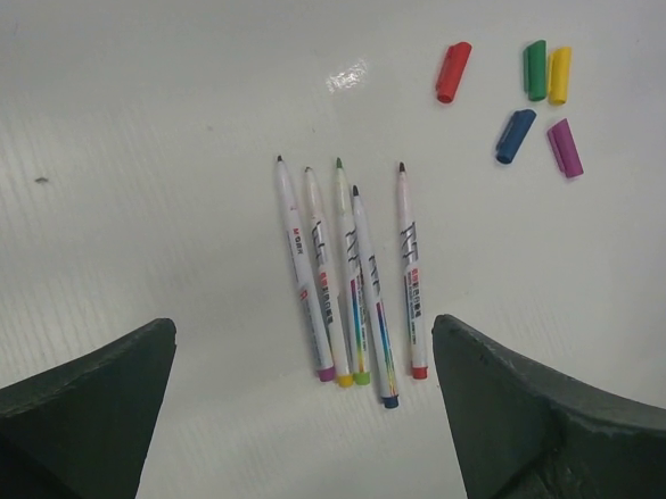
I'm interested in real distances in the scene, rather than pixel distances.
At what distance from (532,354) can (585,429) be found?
264mm

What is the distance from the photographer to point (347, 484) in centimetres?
25.9

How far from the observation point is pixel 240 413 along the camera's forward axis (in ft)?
0.796

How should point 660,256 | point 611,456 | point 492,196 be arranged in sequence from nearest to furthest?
point 611,456 < point 492,196 < point 660,256

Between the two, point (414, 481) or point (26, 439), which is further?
point (414, 481)

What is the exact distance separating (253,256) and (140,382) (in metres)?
0.138

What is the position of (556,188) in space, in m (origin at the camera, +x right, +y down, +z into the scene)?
(0.162, -0.045, 0.322)

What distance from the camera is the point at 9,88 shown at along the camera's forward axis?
0.714 feet

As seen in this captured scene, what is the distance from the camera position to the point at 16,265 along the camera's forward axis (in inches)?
8.41

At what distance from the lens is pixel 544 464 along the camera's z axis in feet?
0.255

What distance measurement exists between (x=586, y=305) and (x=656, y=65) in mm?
210

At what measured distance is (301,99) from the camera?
26.5 cm

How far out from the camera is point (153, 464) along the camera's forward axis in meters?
0.227

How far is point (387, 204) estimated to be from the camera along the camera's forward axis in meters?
0.279

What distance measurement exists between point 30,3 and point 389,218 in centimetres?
22.5

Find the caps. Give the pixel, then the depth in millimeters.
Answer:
[535, 56], 314 millimeters

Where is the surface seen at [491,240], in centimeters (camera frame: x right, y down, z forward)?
(10.7, -0.6, 30.1)

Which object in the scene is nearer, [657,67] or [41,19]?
[41,19]
